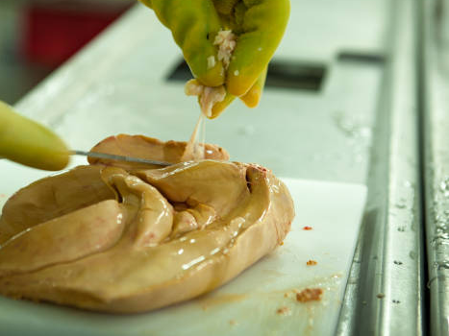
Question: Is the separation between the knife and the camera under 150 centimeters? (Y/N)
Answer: Y

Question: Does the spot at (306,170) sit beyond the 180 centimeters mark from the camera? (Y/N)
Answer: N

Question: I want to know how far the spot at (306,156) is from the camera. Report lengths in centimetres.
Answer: 99.3 centimeters

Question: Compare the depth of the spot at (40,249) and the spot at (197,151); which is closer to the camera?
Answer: The spot at (40,249)

